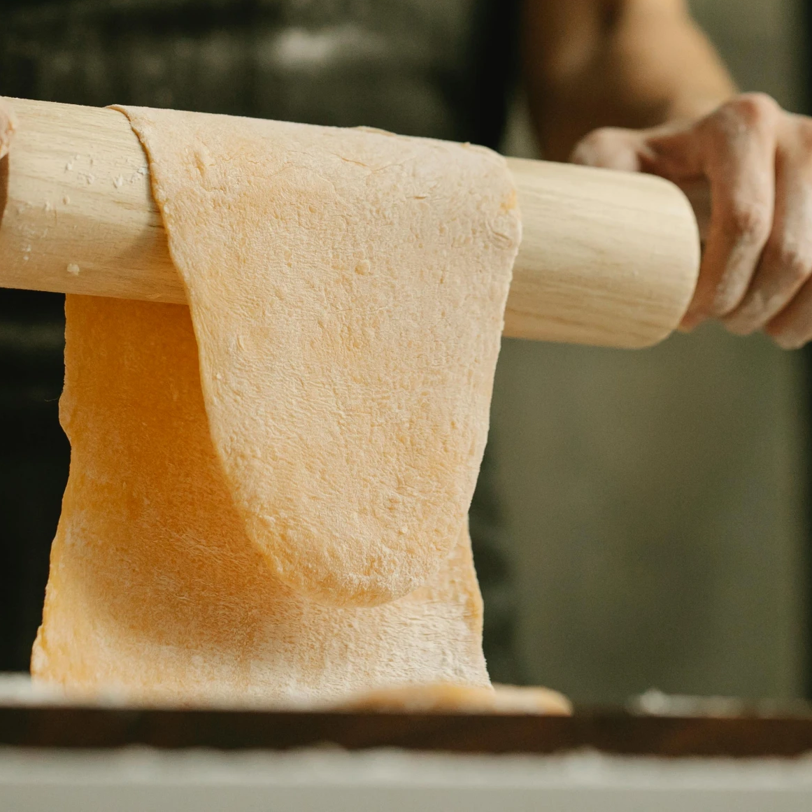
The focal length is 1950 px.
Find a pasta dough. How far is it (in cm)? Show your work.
Location: (285, 424)
Edge pixels: (205, 701), (368, 133)
Span in pixels = sqrt((368 - 205)^2 + (701 - 133)^2) = 591 px
Physical span ≈ 19.0 cm
Distance = focal length * physical span / span in pixels = 1950 * 19.0 / 591 = 62.7 cm
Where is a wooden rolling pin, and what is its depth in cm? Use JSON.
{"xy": [120, 232], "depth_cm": 59.9}
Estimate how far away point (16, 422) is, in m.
0.882
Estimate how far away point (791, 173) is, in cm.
74.6
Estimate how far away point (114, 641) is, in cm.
61.5
